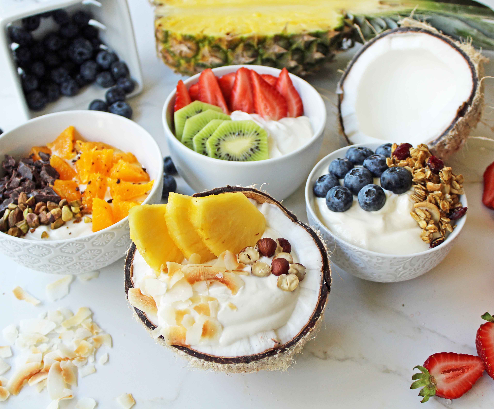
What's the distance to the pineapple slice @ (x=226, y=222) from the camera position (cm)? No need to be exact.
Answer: roughly 41 cm
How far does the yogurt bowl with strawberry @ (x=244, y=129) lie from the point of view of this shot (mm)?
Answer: roughly 498 mm
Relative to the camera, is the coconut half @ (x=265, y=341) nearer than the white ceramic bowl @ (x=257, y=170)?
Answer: yes
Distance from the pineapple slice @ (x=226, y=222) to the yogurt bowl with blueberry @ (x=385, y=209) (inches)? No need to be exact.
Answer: roughly 4 in
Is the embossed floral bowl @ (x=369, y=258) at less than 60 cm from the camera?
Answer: yes
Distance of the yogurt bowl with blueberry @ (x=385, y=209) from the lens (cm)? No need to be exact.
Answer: roughly 44 cm
